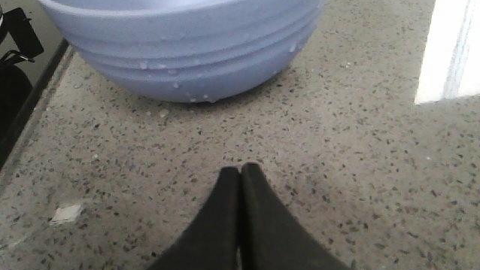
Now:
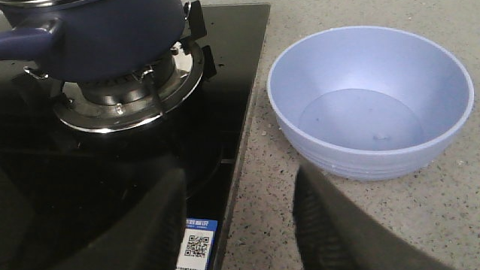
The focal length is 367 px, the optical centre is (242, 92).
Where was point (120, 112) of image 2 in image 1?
out of view
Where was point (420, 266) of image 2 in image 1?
on the gripper
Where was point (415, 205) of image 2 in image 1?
[294, 124]
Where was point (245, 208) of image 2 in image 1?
[21, 190]
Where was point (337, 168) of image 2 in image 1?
[151, 70]
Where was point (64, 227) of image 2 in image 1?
out of view
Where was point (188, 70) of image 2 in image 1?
out of view
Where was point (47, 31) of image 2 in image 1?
out of view
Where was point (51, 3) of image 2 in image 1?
out of view
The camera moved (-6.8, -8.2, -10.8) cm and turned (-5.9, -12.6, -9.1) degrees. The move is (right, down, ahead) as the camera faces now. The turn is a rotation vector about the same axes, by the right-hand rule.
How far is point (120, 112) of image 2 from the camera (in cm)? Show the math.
Same point in image 1: out of view, so can't triangulate
Depth by eye ≈ 38.9 cm
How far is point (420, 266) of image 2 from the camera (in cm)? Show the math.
Same point in image 1: it moves with the camera, so can't triangulate
Depth by eye ≈ 6.4 cm
